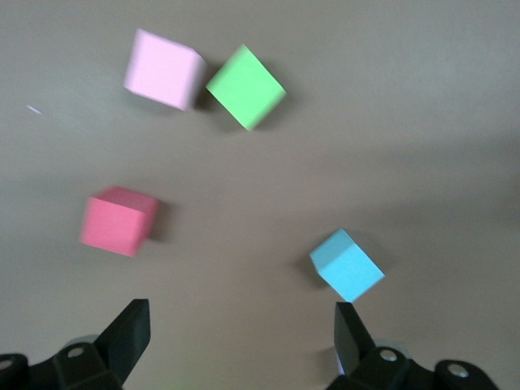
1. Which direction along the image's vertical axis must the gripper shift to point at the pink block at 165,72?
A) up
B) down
A
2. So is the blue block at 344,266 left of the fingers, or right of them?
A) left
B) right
B
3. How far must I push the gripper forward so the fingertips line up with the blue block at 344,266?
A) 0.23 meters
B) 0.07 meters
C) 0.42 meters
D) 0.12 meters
A
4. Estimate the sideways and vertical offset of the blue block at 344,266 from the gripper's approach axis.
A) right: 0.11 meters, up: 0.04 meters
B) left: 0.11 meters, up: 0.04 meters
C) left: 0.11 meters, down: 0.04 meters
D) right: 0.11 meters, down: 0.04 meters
D
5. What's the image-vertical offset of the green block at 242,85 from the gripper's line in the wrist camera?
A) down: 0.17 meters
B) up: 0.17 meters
B
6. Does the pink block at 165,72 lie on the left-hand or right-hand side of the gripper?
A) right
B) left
B
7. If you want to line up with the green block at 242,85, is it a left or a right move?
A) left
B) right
A
